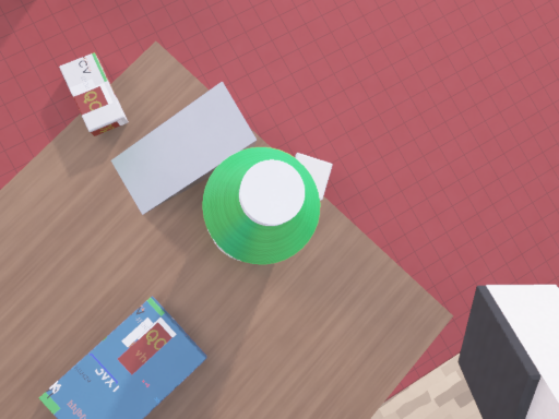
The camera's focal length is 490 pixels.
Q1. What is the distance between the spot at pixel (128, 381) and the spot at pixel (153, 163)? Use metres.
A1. 0.174 meters

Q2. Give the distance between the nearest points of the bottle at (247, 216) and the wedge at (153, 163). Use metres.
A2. 0.015 meters

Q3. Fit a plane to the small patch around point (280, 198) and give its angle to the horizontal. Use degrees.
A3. 0 deg

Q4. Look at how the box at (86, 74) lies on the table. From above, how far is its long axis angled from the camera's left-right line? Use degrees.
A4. 65 deg

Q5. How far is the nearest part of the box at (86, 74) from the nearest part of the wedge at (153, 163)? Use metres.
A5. 0.021 meters

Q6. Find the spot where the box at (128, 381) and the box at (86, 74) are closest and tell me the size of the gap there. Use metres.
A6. 0.142 meters

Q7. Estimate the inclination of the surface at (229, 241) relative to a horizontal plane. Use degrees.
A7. 61 deg

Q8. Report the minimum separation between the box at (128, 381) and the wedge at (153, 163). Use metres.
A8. 0.068 meters

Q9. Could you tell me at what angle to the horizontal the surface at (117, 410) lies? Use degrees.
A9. 0 deg

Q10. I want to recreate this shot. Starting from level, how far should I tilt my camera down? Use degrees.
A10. 81 deg

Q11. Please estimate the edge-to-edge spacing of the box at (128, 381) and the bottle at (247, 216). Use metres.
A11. 0.066 meters

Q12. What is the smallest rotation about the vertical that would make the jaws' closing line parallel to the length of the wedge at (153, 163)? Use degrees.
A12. 30 deg

